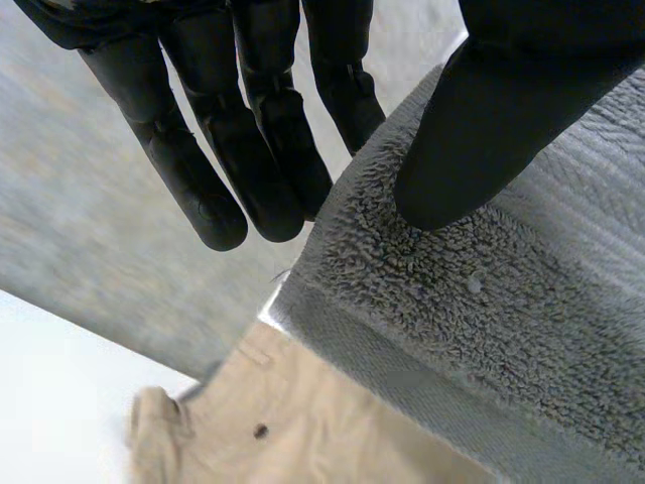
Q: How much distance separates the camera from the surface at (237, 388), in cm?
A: 49.3 cm
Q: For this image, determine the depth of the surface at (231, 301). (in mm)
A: 685 mm
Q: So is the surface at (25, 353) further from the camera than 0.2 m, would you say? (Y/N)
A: Y
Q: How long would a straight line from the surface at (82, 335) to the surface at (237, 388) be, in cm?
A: 26.8 cm
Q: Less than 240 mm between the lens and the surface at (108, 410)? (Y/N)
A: N
